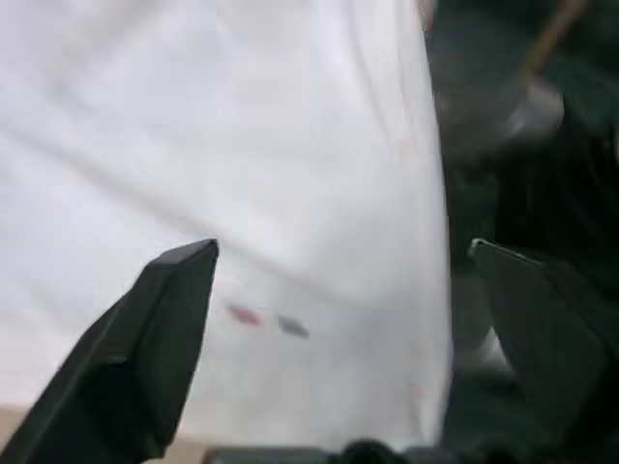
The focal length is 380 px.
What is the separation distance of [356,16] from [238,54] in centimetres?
9.0

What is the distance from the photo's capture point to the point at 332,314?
0.203 metres

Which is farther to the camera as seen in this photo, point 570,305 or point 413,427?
point 413,427

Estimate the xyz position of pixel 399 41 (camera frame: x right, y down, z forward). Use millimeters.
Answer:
(63, -133, 263)

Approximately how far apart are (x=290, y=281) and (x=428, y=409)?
9.4cm

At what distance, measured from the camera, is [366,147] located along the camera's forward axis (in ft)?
0.794

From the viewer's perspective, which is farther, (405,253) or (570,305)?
(405,253)

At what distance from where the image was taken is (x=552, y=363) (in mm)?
72

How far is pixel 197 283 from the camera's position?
89 millimetres

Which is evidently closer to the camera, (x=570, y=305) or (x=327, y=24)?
(x=570, y=305)

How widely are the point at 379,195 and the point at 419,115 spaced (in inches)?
2.29

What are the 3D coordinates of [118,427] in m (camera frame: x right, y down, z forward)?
(-0.031, 0.032, 0.062)

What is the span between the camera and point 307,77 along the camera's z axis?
10.20 inches

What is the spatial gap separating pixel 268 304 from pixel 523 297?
141 millimetres

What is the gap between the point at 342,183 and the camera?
0.232 m

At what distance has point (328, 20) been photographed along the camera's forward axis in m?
0.274

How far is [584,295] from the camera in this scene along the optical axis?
0.231 ft
